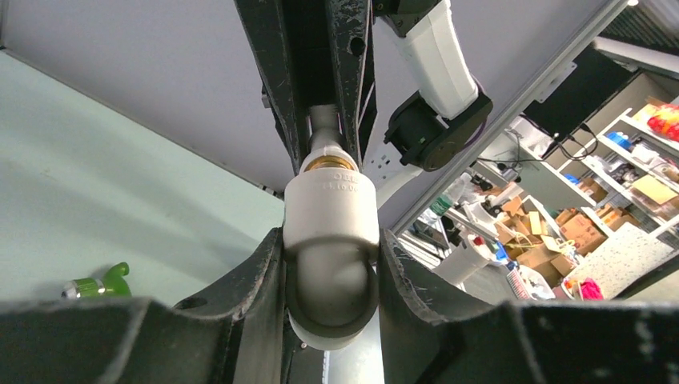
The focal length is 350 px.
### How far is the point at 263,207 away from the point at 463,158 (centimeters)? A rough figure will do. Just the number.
50

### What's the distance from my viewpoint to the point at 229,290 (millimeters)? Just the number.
81

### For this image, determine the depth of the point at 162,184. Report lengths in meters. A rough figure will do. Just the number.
0.67

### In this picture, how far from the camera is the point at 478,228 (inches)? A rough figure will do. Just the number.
58

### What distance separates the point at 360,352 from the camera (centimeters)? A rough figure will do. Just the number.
64

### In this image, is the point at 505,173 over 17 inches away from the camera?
yes

